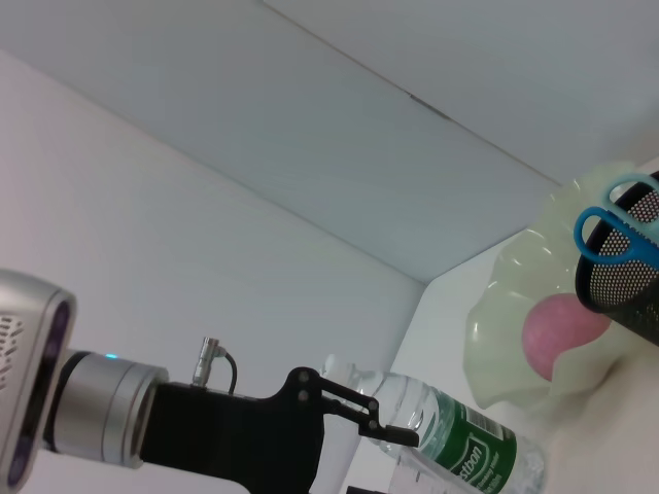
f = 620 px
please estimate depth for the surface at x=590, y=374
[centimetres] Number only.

43.3

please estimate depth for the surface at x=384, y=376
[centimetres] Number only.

46.5

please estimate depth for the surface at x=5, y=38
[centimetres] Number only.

89.2

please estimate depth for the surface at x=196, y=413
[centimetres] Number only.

30.5

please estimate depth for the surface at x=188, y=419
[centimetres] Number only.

30.4

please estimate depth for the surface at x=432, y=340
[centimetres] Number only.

83.1

